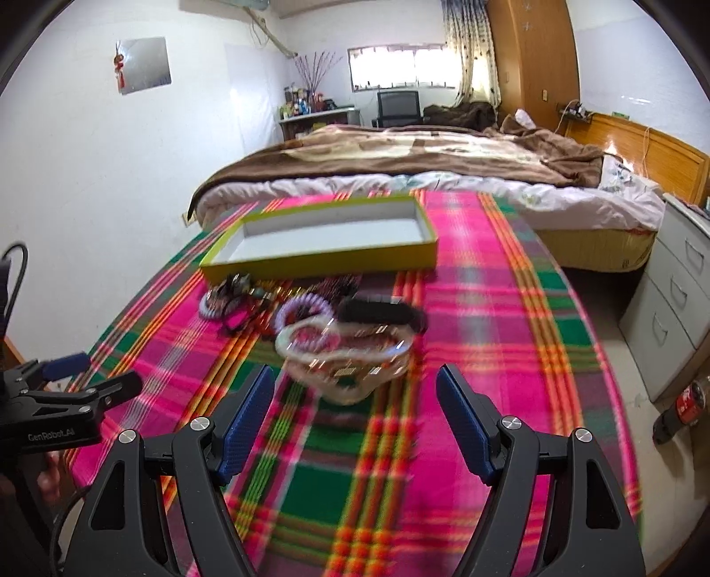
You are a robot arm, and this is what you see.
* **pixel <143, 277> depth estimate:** 1.183 meters
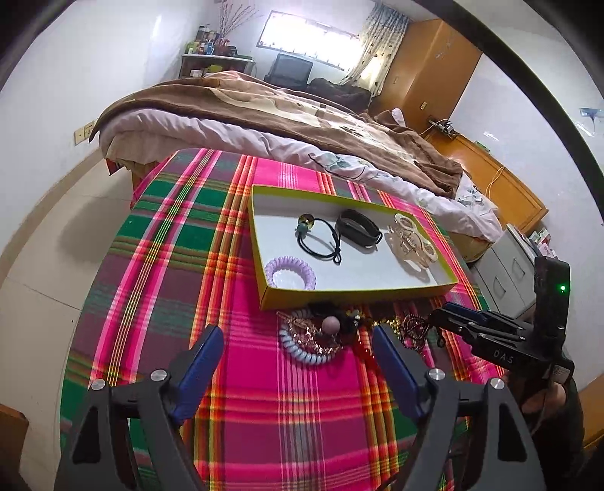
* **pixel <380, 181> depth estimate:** 0.693 meters
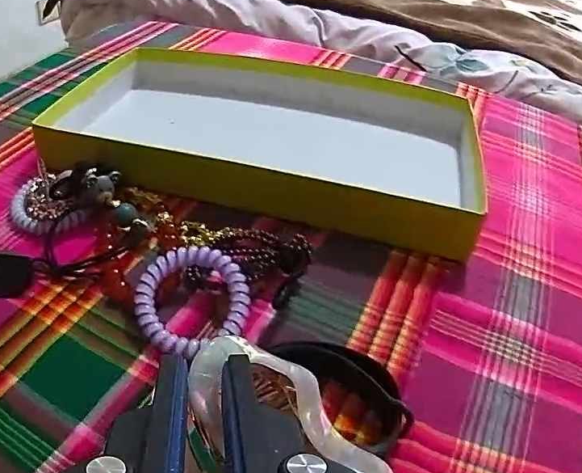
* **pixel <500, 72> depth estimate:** 0.659 meters
